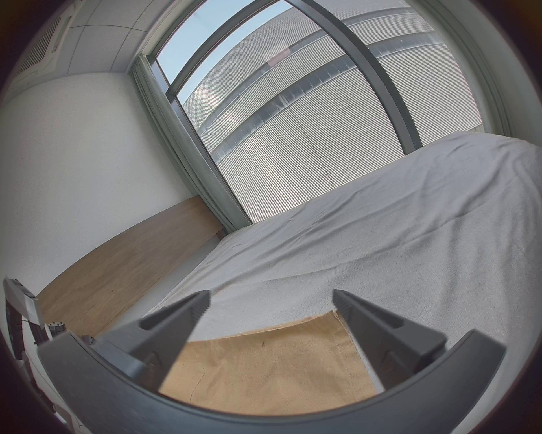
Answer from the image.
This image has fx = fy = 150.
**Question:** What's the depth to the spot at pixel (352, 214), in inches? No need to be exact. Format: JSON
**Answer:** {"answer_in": 18}

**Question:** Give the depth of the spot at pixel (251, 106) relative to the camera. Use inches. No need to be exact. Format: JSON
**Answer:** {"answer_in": 37}

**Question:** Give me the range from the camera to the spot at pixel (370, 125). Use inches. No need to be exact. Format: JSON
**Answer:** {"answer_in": 29}

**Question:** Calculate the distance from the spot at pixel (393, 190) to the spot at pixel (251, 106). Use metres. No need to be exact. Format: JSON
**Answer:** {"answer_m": 1.06}

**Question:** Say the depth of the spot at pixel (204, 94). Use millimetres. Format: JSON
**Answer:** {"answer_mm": 1007}

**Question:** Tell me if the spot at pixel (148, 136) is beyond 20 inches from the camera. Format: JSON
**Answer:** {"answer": true}

